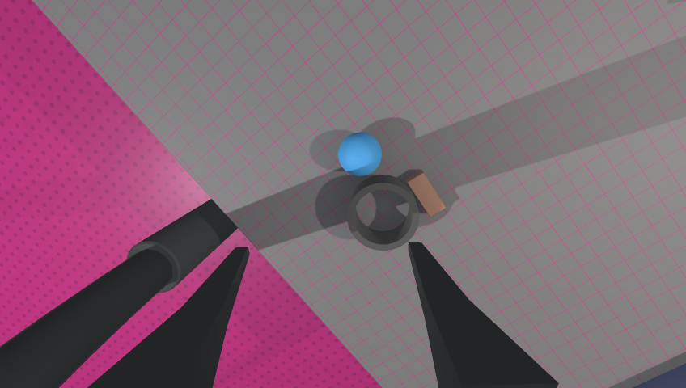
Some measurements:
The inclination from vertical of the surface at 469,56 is 90°.
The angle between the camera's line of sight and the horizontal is 73°.
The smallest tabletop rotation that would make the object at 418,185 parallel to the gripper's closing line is 57°.
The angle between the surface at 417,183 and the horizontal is 0°.
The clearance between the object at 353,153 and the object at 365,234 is 0.01 m.
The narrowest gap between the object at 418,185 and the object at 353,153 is 0.05 m.
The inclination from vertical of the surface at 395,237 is 1°.
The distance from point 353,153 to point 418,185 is 0.10 m.
